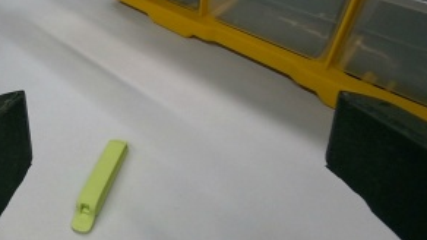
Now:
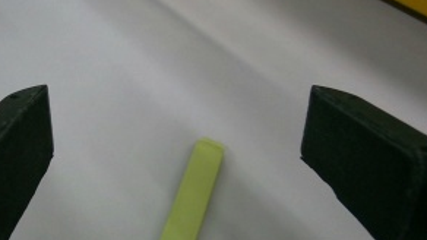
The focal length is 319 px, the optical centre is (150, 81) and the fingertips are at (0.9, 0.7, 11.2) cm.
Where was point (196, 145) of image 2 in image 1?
[109, 142]
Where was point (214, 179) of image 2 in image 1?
[118, 158]
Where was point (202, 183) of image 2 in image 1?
[110, 160]
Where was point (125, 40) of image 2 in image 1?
[73, 89]
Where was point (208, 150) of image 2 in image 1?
[116, 144]
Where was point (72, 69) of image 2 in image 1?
[36, 108]
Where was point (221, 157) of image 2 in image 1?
[124, 147]
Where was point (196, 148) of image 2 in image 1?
[109, 144]
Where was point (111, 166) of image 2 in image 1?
[57, 161]
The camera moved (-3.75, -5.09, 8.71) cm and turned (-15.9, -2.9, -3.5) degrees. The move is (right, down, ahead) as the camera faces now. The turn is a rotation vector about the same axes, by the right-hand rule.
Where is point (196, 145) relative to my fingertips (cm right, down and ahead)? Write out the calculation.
In image 1: (109, 142)
Lens distortion: small
Without the rotation = (109, 142) rotated by (15.9, 2.9, 3.5) degrees = (125, 51)
Parallax in y = 51 − 145 = -94 px
Pixels from centre = 51 − 81 = -30 px
Depth = (focal length × move down − pixels from centre × move ahead) ÷ parallax = (319 × (-5.09) − (-30) × 8.71) ÷ (-94) = (-1623.71 − (-261.3)) ÷ (-94) = -1362.41 ÷ (-94) = 14.5 cm
Right of the camera = (x − centre x) × depth ÷ focal length = (196 − 150) × 14.5 ÷ 319 = 2.1 cm
Down from the camera = (y − centre y) × depth ÷ focal length = (145 − 81) × 14.5 ÷ 319 = 2.9 cm
From the fingertips = (right, down, depth) − fingertips = (2.1, 2.9, 14.5) − (0.9, 0.7, 11.2) = (1.2, 2.2, 3.3) cm
Between the fingers? no
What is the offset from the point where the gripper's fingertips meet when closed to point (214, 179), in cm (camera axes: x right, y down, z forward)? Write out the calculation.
In image 1: (118, 158)
Lens distortion: small
Without the rotation = (118, 158) rotated by (15.9, 2.9, 3.5) degrees = (133, 66)
Parallax in y = 66 − 179 = -113 px
Pixels from centre = 66 − 81 = -15 px
Depth = (focal length × move down − pixels from centre × move ahead) ÷ parallax = (319 × (-5.09) − (-15) × 8.71) ÷ (-113) = (-1623.71 − (-130.65)) ÷ (-113) = -1493.06 ÷ (-113) = 13.2 cm
Right of the camera = (x − centre x) × depth ÷ focal length = (214 − 150) × 13.2 ÷ 319 = 2.6 cm
Down from the camera = (y − centre y) × depth ÷ focal length = (179 − 81) × 13.2 ÷ 319 = 4.1 cm
From the fingertips = (right, down, depth) − fingertips = (2.6, 4.1, 13.2) − (0.9, 0.7, 11.2) = (1.7, 3.4, 2.0) cm
Between the fingers? no
